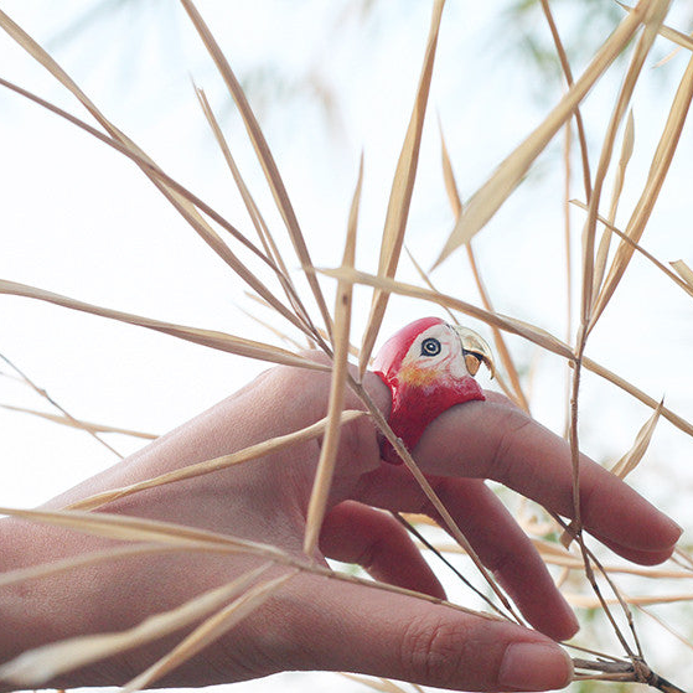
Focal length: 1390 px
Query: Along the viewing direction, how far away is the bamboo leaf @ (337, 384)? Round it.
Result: 0.32 m
